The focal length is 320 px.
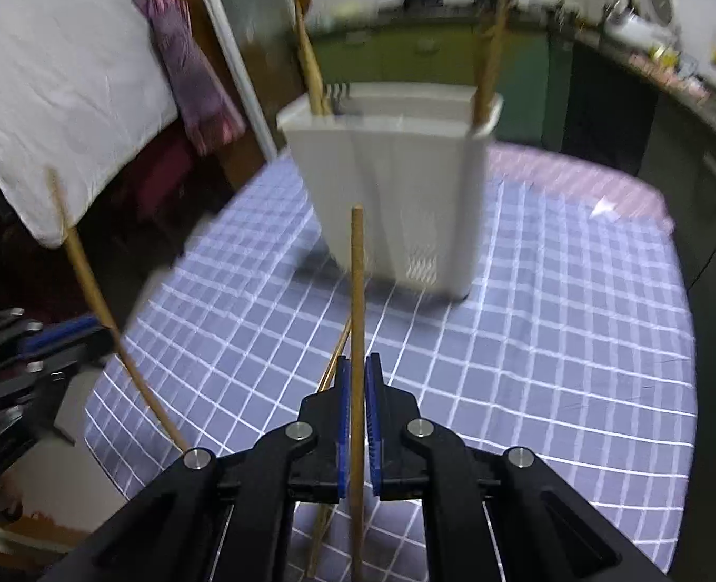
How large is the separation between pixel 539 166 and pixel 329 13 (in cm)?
166.8

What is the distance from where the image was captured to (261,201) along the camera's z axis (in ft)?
1.390

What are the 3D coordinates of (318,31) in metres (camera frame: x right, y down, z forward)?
(-0.189, -1.273, 1.209)

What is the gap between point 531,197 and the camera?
331mm

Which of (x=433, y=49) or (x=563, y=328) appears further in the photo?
(x=433, y=49)

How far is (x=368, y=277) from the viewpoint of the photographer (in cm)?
30.3

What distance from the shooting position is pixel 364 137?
0.180m

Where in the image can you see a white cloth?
(55,83)

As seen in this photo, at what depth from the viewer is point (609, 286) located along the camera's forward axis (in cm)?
24.2

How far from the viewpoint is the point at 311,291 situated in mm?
307

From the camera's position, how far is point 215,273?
353 millimetres

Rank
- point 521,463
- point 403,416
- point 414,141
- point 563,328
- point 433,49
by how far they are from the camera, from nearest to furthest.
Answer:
point 521,463, point 403,416, point 414,141, point 563,328, point 433,49

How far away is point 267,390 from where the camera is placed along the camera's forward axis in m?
0.252

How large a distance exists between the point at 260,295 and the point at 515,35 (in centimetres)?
165.7

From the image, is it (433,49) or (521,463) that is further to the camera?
(433,49)

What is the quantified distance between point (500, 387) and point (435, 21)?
1605 millimetres

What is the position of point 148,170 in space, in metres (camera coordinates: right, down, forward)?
(-0.851, -0.488, 1.051)

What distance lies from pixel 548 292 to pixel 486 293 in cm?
6.1
